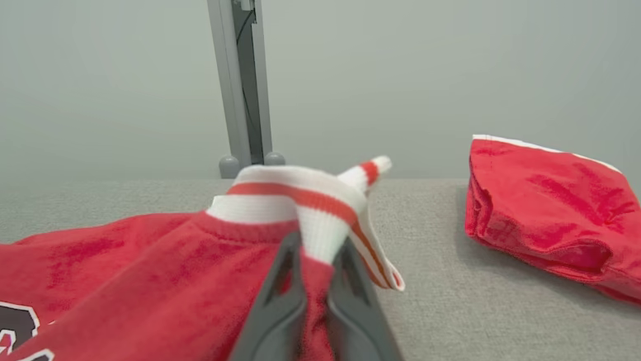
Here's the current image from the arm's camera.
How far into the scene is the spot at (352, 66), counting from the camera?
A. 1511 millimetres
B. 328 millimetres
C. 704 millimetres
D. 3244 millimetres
C
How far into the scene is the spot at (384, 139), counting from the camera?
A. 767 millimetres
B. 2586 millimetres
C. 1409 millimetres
A
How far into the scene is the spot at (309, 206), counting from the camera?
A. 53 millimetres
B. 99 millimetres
B
